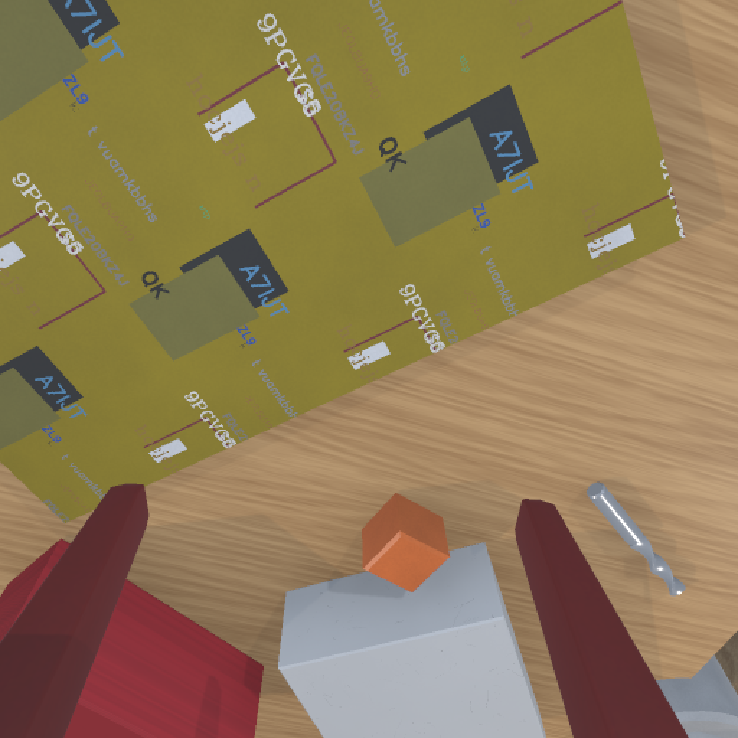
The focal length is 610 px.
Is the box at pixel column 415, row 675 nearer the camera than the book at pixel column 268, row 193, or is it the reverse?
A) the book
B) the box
A) the book
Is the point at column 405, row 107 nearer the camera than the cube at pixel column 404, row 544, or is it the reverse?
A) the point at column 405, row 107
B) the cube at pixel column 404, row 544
A) the point at column 405, row 107
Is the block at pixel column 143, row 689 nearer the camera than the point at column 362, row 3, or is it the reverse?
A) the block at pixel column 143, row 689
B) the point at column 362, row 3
B) the point at column 362, row 3
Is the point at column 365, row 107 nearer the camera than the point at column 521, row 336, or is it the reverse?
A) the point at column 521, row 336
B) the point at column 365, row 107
B) the point at column 365, row 107
